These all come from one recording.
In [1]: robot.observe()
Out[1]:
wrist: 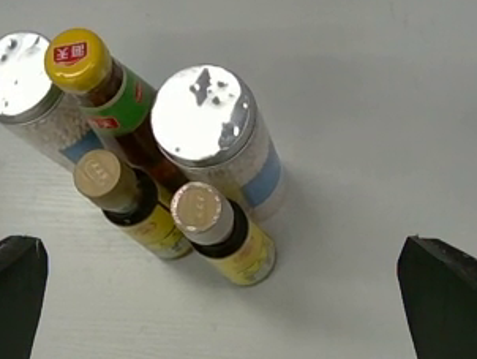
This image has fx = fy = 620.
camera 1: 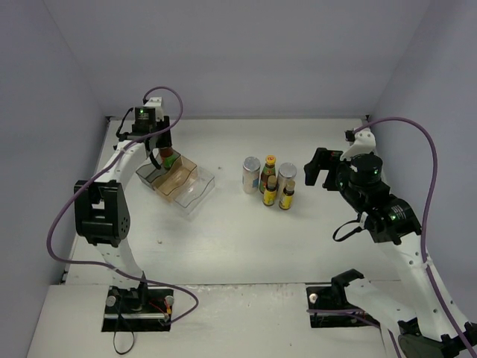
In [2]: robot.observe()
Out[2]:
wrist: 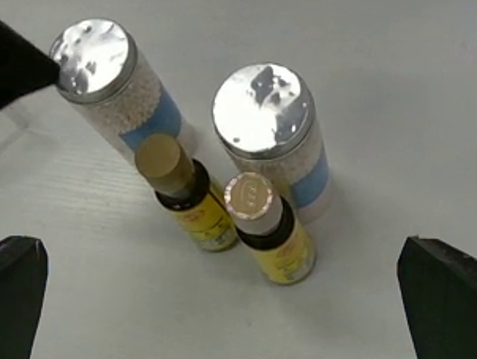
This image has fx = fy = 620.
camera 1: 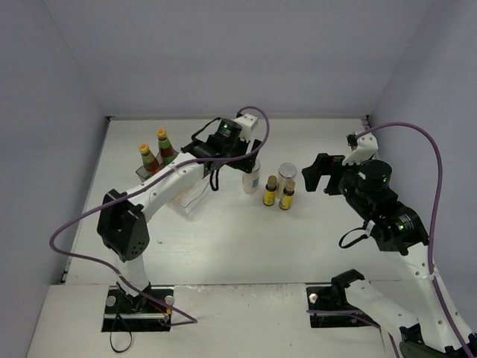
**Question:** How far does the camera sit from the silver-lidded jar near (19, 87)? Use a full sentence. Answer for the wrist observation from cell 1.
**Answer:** The silver-lidded jar near (19, 87) lies at roughly 35.9cm from the camera.

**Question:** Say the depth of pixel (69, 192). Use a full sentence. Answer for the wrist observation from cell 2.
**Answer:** The distance from the camera to pixel (69, 192) is 52.4cm.

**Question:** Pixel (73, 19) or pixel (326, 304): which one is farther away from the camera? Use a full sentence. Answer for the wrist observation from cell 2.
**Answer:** Between pixel (73, 19) and pixel (326, 304), the one lying at greater depth is pixel (73, 19).

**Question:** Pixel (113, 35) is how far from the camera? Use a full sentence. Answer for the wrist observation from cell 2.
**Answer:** The distance from the camera to pixel (113, 35) is 38.7cm.

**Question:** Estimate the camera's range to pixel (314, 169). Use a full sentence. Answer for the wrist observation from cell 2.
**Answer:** The camera sees pixel (314, 169) at a depth of 39.1cm.

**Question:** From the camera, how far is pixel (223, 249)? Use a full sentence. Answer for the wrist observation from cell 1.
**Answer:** Pixel (223, 249) appears at a camera distance of 34.8cm.

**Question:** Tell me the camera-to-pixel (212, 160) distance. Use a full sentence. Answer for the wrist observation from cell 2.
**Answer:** Along the camera's viewing axis, pixel (212, 160) is 50.6cm out.

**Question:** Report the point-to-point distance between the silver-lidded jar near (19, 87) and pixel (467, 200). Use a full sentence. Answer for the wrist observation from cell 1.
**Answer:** The real-world distance between the silver-lidded jar near (19, 87) and pixel (467, 200) is approximately 30.6cm.

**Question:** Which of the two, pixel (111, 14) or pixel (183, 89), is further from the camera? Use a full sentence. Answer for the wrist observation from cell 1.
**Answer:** Comparing pixel (183, 89) and pixel (111, 14), the more distant object is pixel (111, 14).

